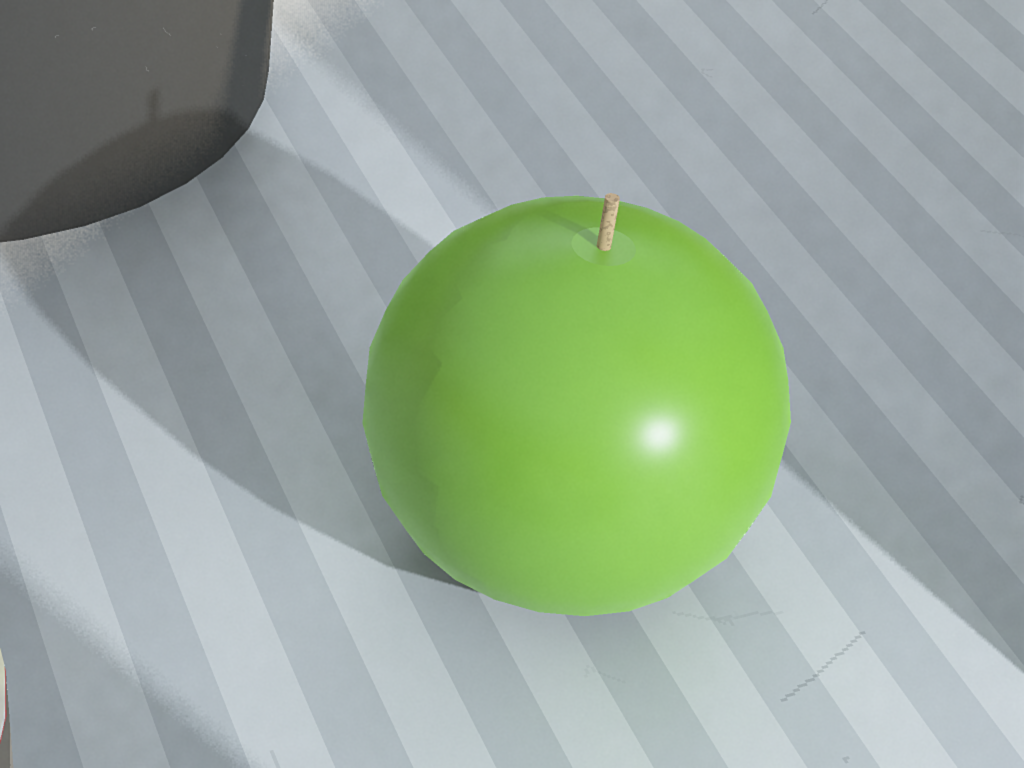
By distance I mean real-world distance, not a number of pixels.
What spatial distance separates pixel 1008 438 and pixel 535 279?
5.58 inches

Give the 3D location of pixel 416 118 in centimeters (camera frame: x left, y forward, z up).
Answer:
(2.4, 49.1, 6.7)

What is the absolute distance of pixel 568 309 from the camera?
32.2 centimetres

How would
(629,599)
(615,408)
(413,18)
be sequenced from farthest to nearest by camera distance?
(413,18)
(629,599)
(615,408)

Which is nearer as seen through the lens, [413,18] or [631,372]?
[631,372]

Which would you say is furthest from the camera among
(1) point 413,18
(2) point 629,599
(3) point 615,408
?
(1) point 413,18

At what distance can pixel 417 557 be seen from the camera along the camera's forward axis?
37.2 cm

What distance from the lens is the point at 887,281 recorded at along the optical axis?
46.0 cm

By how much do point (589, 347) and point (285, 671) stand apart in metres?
0.082

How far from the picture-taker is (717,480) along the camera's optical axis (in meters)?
0.327

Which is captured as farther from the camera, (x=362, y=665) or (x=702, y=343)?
(x=362, y=665)

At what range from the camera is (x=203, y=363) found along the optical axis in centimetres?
40.9

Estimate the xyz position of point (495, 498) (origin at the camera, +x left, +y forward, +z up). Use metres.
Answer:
(0.003, 0.323, -0.019)

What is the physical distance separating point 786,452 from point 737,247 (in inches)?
2.87

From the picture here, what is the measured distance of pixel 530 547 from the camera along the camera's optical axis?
32.7 centimetres

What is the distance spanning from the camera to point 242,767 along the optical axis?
12.95 inches

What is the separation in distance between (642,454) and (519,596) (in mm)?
38

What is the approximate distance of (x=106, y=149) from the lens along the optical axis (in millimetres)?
431

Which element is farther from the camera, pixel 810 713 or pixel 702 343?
pixel 810 713

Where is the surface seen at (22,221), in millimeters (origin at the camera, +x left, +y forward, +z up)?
(108, 431, 36)

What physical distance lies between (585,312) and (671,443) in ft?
0.085

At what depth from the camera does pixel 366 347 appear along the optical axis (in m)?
0.419
